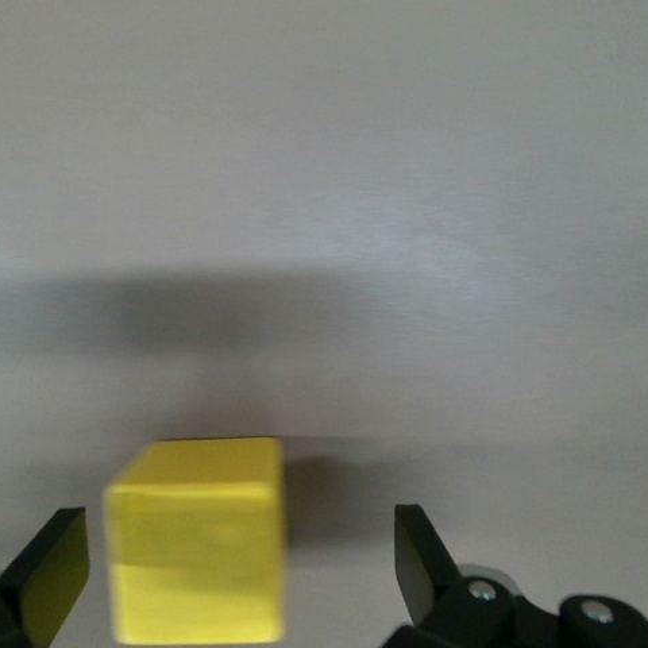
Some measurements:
Operator: Looking at this frame, how far are the fingertips from the block located at <199, 539>?
A: 1.6 cm
B: 3.5 cm
Robot: A: 1.6 cm
